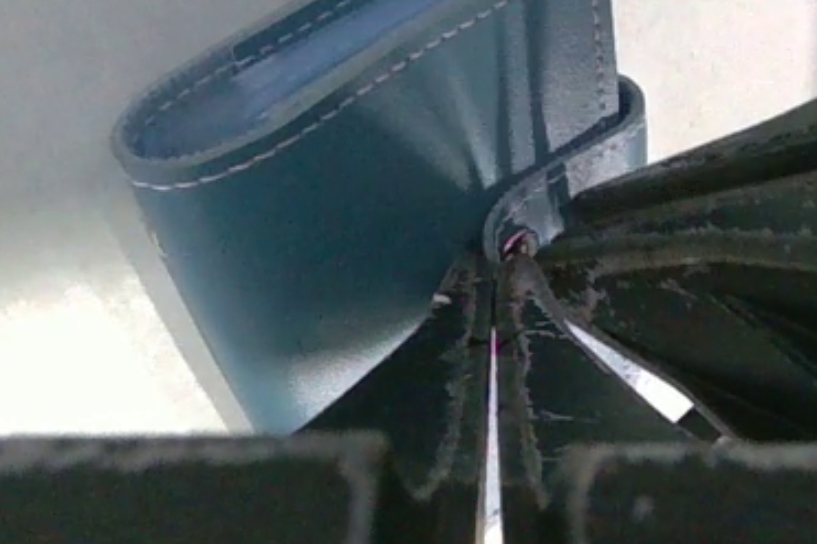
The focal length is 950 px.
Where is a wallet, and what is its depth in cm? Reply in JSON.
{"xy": [386, 133], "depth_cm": 12.4}
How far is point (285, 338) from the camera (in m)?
0.126
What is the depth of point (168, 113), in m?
0.117
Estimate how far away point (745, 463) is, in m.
0.034
